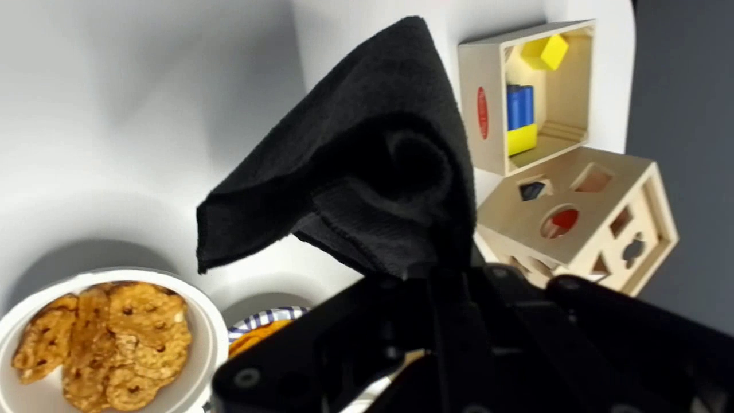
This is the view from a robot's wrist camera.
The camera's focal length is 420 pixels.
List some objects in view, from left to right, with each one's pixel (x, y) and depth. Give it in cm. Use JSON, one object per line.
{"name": "white bowl", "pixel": [208, 350], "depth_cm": 34.3}
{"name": "open wooden box", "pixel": [487, 66], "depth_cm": 40.3}
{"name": "blue toy block", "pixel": [515, 106], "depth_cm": 44.7}
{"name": "yellow toy block", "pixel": [524, 138], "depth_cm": 47.2}
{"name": "blue toy block", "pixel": [527, 92], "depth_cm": 44.8}
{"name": "yellow toy block", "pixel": [547, 54], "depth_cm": 45.1}
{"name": "wooden shape sorter box", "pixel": [604, 218], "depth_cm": 41.3}

